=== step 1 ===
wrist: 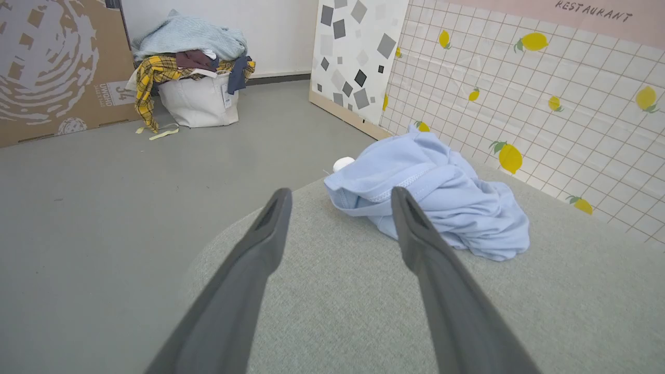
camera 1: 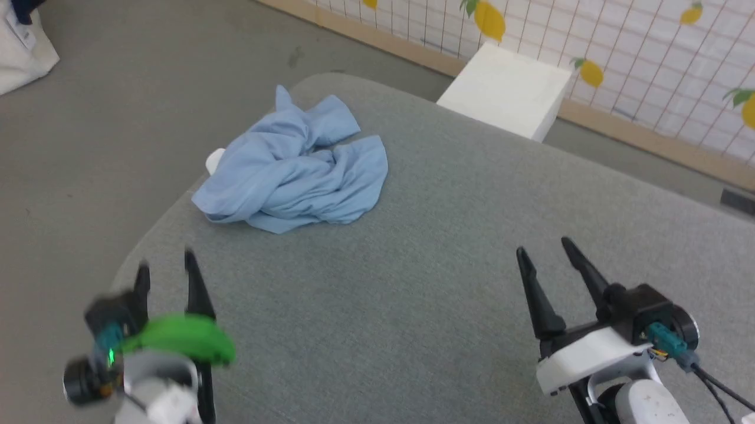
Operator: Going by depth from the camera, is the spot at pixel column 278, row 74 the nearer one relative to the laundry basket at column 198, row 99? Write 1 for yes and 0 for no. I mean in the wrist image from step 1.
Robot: 0
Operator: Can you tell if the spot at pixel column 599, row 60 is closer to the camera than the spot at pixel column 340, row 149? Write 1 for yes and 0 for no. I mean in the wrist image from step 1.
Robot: 1
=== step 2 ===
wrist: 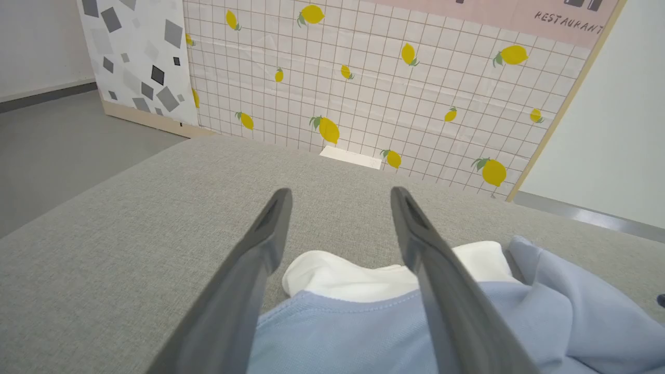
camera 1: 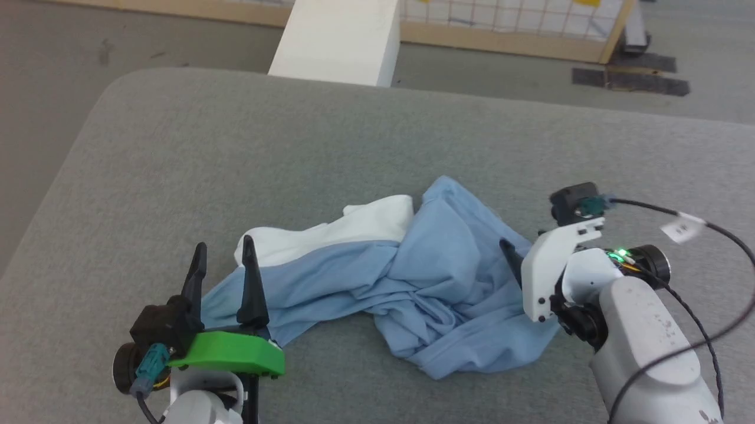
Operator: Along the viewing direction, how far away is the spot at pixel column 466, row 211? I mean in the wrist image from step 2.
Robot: 13.9 in
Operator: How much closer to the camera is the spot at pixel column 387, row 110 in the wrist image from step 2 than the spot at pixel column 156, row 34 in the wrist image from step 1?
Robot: 6.9 in
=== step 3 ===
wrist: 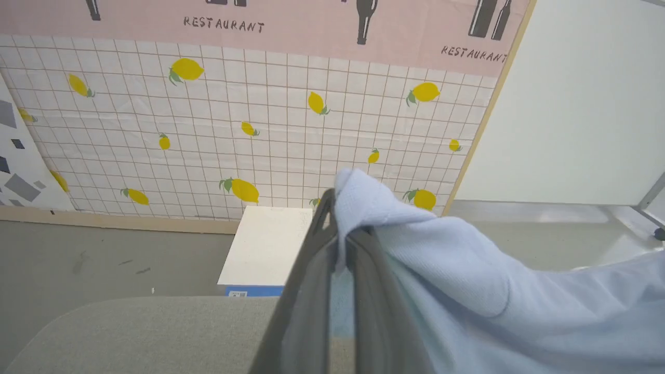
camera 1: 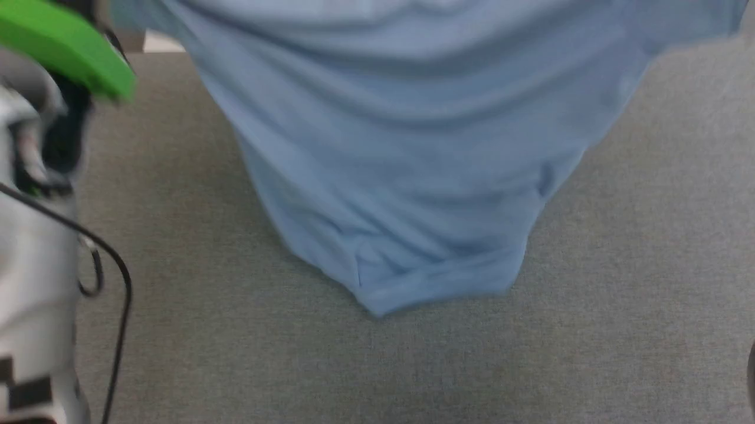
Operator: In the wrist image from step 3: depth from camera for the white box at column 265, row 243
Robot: 28.6 in
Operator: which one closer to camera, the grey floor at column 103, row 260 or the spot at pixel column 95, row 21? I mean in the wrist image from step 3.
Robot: The spot at pixel column 95, row 21
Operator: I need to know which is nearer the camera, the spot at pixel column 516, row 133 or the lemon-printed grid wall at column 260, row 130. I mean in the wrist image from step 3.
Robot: The lemon-printed grid wall at column 260, row 130
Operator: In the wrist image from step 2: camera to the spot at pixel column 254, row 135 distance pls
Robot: 41.7 in
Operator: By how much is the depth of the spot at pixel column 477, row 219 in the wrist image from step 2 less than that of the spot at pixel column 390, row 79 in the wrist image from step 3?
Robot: 12.1 in
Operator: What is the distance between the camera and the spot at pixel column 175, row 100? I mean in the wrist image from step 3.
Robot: 25.4 in
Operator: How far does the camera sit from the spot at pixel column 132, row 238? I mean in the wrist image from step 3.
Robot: 33.9 in
